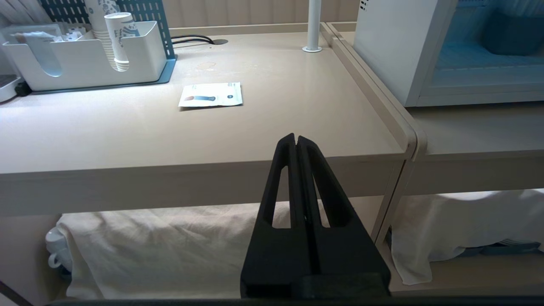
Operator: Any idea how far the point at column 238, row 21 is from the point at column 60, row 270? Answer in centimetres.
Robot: 93 centimetres
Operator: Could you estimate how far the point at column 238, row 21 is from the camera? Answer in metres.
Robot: 0.95 metres
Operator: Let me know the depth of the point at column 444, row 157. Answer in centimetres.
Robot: 43 centimetres
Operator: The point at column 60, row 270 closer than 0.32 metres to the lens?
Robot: no
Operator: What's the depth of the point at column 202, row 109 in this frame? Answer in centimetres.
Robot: 54 centimetres
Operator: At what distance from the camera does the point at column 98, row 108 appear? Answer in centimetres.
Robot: 56 centimetres
